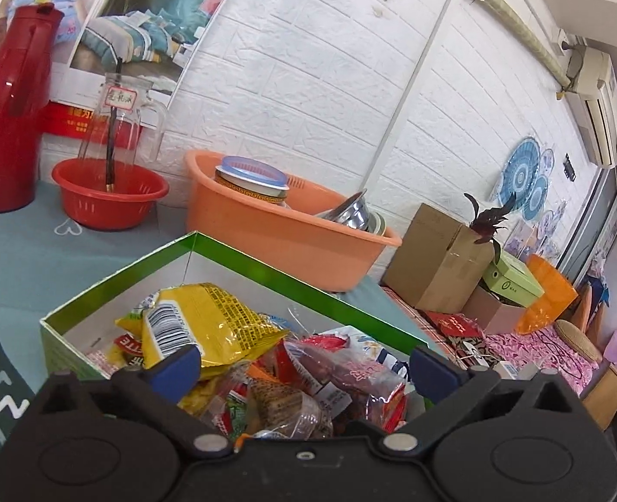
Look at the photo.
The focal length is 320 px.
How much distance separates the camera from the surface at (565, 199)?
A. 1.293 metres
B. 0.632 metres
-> A
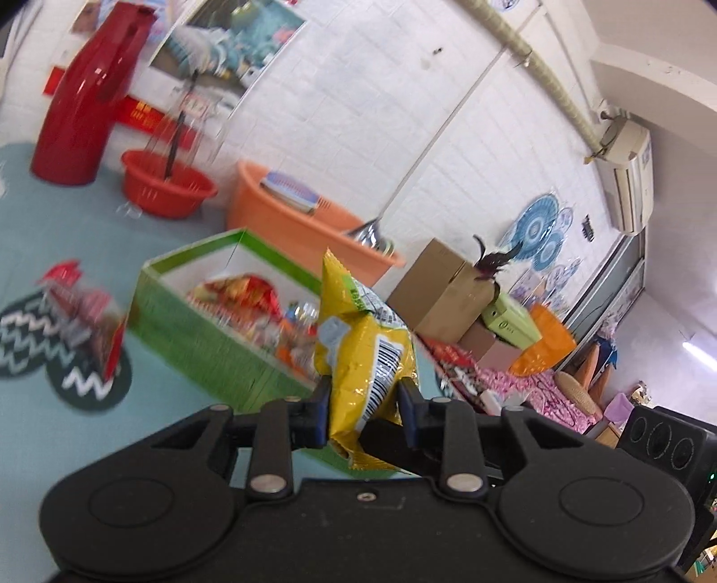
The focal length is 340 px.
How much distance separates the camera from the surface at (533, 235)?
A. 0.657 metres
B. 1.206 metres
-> B
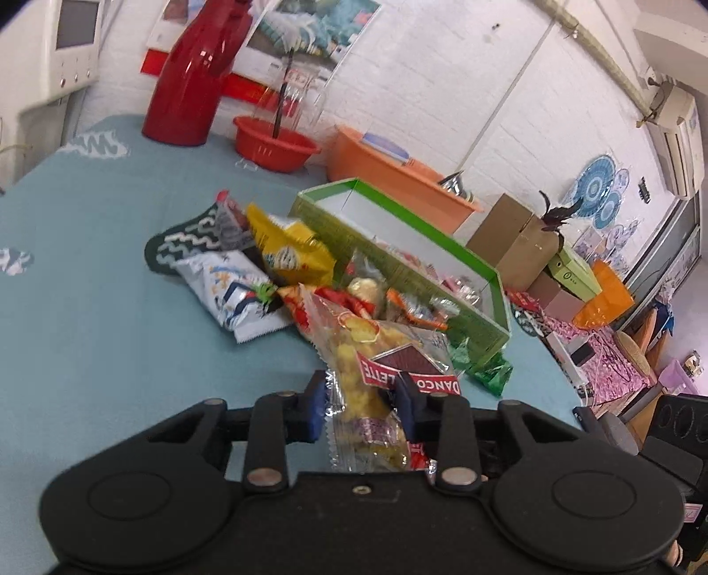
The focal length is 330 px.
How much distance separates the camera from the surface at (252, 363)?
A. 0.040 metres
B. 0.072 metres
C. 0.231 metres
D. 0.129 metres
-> C
